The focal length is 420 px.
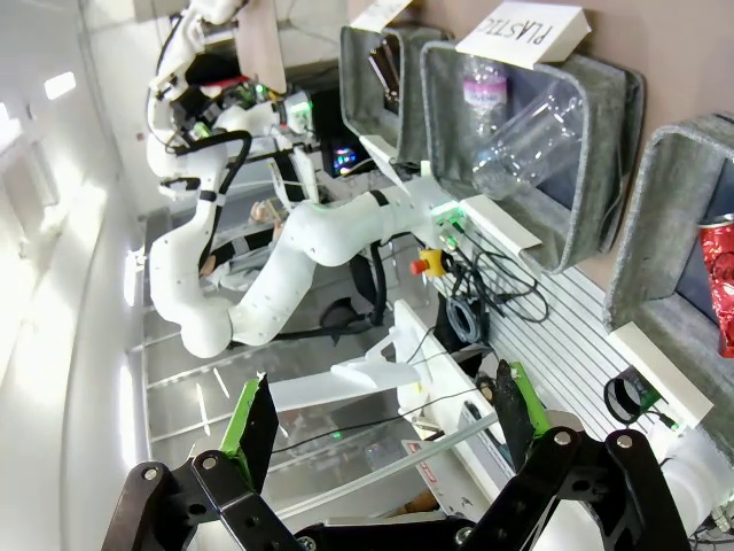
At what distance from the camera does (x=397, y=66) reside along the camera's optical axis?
0.67 m

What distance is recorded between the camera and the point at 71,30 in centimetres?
333.1

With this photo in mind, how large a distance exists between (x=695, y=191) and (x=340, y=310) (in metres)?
2.98

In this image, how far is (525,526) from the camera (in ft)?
0.23

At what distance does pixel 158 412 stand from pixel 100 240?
175.2 cm

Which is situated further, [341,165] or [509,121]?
[341,165]

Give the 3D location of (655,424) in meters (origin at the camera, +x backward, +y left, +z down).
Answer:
(-0.559, -0.487, 0.237)

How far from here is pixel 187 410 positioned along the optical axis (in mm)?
3165

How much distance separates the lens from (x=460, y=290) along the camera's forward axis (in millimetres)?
1052

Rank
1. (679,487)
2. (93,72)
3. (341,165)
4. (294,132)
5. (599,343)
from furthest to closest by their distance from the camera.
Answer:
1. (93,72)
2. (341,165)
3. (294,132)
4. (599,343)
5. (679,487)

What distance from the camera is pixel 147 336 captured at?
12.376 feet

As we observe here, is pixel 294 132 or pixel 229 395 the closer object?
pixel 294 132

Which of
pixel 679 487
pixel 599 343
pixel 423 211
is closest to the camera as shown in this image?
pixel 679 487

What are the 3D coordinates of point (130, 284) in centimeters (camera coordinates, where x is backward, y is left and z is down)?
(-400.7, 255.7, 0.4)

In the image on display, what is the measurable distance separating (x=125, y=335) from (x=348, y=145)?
8.657ft

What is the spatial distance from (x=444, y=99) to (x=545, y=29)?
0.720ft

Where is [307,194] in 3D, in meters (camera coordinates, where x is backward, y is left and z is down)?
(-2.226, 0.324, -0.485)

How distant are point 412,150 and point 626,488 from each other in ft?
2.01

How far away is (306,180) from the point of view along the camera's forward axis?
2116 mm

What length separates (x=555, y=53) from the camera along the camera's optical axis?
332 mm

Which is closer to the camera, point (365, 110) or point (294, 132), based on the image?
point (365, 110)

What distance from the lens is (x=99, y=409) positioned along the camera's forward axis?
2368 millimetres

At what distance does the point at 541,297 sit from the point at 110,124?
580.0 centimetres
